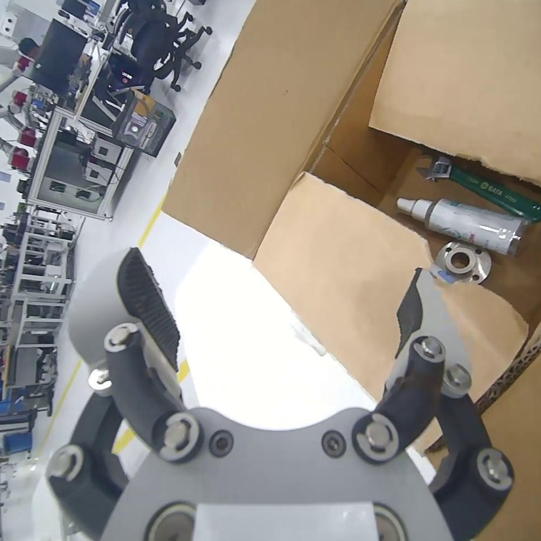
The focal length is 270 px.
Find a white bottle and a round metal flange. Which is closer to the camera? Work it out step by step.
White bottle: at (499, 232), depth ~ 25.9 cm
Round metal flange: at (467, 263), depth ~ 29.8 cm
Comparison: 25.9 < 29.8
Closer: white bottle
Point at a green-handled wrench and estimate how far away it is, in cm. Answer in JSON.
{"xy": [497, 193], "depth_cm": 28.7}
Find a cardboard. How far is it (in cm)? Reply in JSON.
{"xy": [531, 88], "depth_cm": 17.2}
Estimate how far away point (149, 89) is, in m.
3.216
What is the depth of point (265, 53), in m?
0.258
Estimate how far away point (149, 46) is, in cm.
240.5
